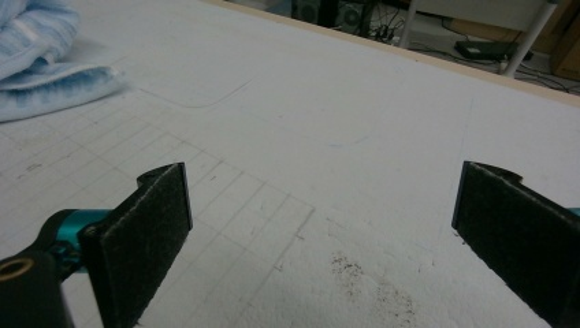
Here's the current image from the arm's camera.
Report the depth value at the towel near [41, 62]. A rough figure will do. Don't use digits.
Answer: two hundred seventy-three millimetres
At what distance from the camera does point [108, 129] appear? A rough figure will do. Don't use digits.
Answer: two hundred forty millimetres
ok so point [382, 18] and point [75, 53], which one is further away from the camera in this shot
Answer: point [382, 18]
depth check: point [334, 192] beyond point [486, 52]? (yes/no)
Answer: no
Looking at this photo, would you say point [439, 84] is nearer to the camera than point [389, 18]? (yes/no)
Answer: yes
Estimate the true distance between point [75, 53] and the towel near [41, 62]. A rough figure will do. Don't use digits.
Answer: sixty-three millimetres
